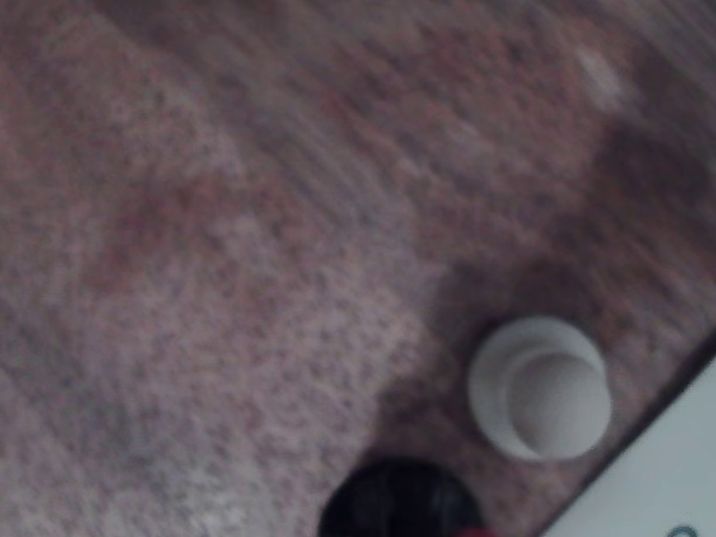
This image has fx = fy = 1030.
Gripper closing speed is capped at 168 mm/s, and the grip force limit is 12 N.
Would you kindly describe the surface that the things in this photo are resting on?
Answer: They are on a mottled, brownish-pink surface with a streaky, speckled look.
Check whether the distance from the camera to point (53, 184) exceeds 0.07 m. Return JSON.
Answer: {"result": true}
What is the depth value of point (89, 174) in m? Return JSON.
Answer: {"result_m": 0.140}
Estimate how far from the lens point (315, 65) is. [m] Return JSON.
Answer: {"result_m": 0.138}
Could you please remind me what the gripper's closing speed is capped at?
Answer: 168 mm/s
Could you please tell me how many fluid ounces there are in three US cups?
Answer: There are 24 US fluid ounces in three US cups.
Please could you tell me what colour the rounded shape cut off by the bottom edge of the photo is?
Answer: Black
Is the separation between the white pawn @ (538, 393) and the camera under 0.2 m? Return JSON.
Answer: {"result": true}
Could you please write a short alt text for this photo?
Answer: A blurry top-down view of a small, round-topped object near the corner of a flat panel, with a dark rounded shape at the bottom edge.
